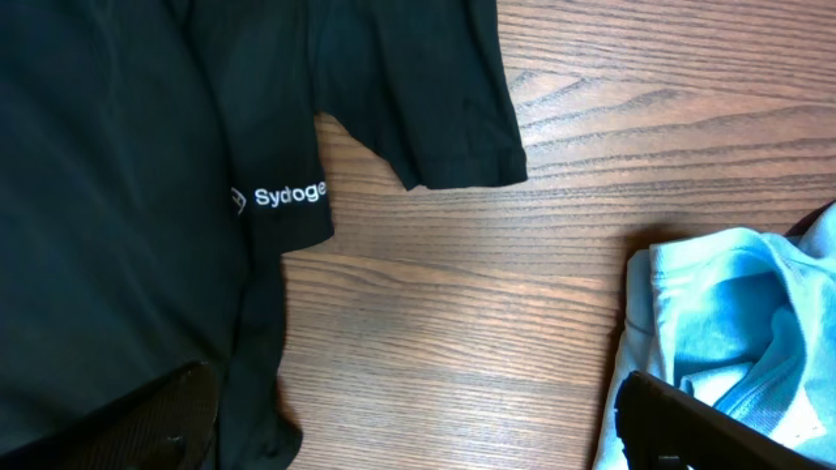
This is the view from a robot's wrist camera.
The approach-axis offset between the TCP and the light blue T-shirt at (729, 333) is 12.8 centimetres.
From the hand's current position, the light blue T-shirt is to the right.
